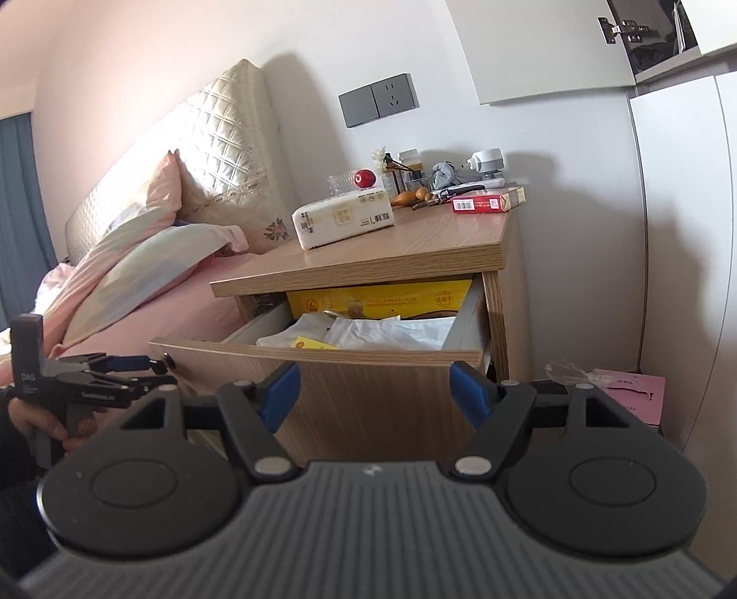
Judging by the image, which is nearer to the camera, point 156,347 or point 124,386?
point 124,386

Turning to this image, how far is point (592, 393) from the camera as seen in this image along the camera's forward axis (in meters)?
0.079

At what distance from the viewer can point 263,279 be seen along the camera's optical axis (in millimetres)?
425

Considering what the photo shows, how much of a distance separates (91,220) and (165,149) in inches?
32.05

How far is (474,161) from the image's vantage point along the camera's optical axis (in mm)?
642

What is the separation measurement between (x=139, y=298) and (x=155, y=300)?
0.034 metres

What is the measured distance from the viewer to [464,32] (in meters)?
0.566

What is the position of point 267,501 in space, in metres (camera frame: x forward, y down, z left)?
(0.048, 0.036, 0.018)

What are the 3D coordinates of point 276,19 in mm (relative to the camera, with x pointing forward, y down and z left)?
(711, -741, 271)

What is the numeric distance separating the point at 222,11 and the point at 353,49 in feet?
1.725

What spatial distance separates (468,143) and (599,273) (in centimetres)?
42.8

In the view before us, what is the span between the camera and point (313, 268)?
1.249ft

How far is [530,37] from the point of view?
514 mm

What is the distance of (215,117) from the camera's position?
0.752m

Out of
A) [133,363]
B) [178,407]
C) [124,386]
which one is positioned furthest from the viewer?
[133,363]

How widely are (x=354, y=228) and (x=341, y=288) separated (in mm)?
87

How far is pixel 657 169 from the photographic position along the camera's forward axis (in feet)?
1.508

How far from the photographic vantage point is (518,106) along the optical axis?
2.015 feet

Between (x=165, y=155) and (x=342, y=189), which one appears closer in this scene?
(x=342, y=189)

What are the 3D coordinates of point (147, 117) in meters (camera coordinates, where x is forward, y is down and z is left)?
(1.016, -0.662, 0.892)

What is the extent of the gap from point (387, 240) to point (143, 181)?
0.964 meters

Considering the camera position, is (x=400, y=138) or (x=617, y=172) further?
(x=400, y=138)

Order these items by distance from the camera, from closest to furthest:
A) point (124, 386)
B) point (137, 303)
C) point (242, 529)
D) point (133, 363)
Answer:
point (242, 529) < point (124, 386) < point (133, 363) < point (137, 303)
